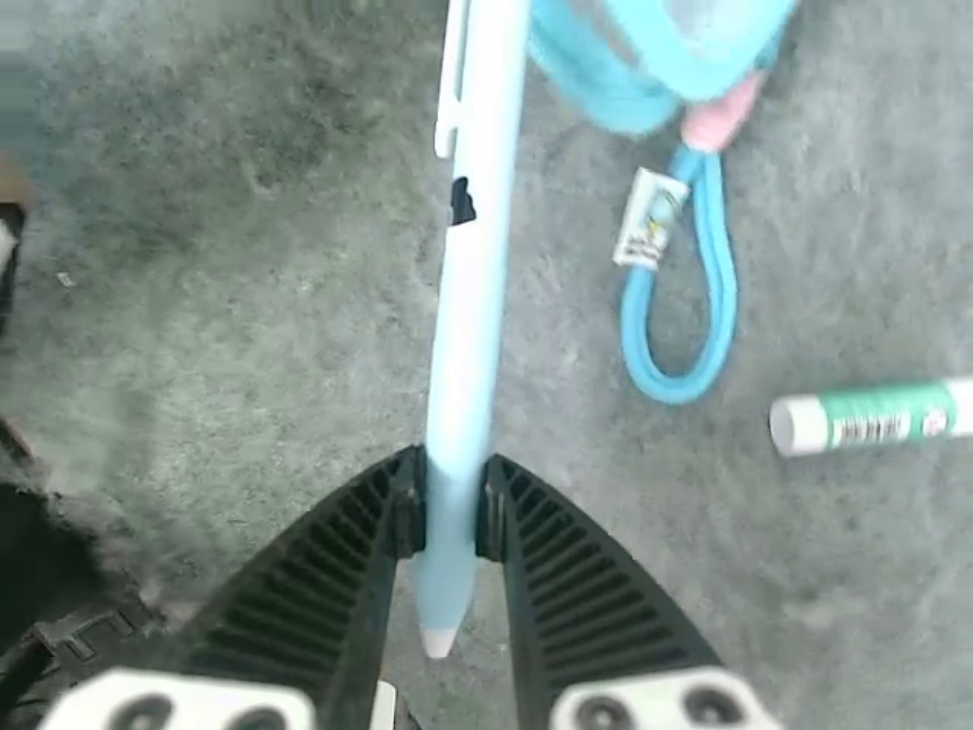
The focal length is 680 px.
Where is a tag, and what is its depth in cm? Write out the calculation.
Position in the image: (657, 196)
Edges: (636, 265), (664, 177)
Size in pixels = √((664 - 636)² + (265 - 177)²) = 92 px
True size ≈ 3.0 cm
Depth = focal length × true size / size in pixels = 680 × 3.0 / 92 = 22.2 cm
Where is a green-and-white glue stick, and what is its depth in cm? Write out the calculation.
Position in the image: (893, 414)
Edges: (869, 390), (875, 443)
Size in pixels = √((875 - 869)² + (443 - 390)²) = 53 px
True size ≈ 1.9 cm
Depth = focal length × true size / size in pixels = 680 × 1.9 / 53 = 24.4 cm
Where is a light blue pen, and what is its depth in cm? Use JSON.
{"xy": [484, 49], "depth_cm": 12.3}
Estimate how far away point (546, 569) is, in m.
0.102
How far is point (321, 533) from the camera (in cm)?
10.5
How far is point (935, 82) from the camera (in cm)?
22.9
